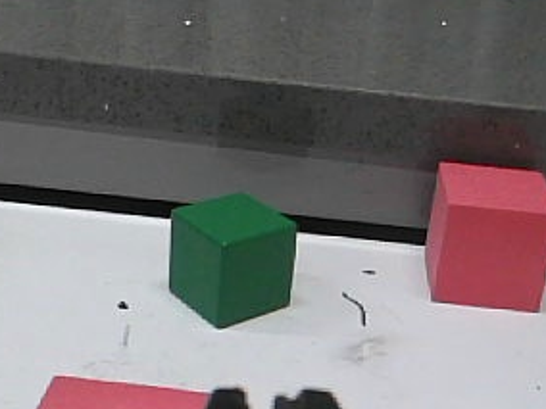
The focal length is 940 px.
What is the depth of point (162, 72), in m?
0.549
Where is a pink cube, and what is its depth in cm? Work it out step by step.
Pixel: (496, 217)
Endpoints: (484, 307), (501, 167)
Size in the image = sqrt((501 - 484)^2 + (307 - 167)^2) = 141 px
Physical size ≈ 8.1 cm
Depth = focal length * physical size / size in the image = 940 * 8.1 / 141 = 54.0 cm
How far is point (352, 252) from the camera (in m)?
0.565
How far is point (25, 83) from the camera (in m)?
0.559
